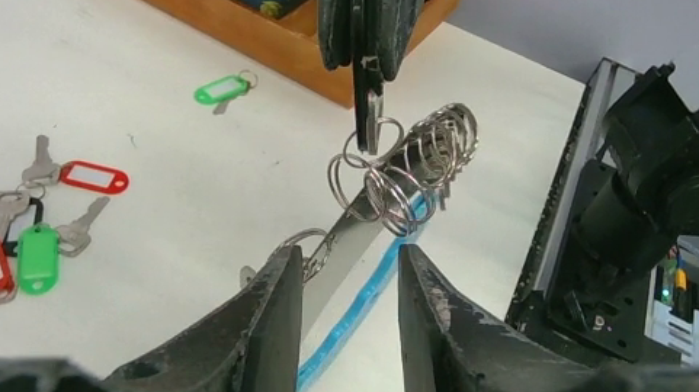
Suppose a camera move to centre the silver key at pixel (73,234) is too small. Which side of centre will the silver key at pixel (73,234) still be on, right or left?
Left
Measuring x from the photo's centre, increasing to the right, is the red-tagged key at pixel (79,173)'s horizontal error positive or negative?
Negative
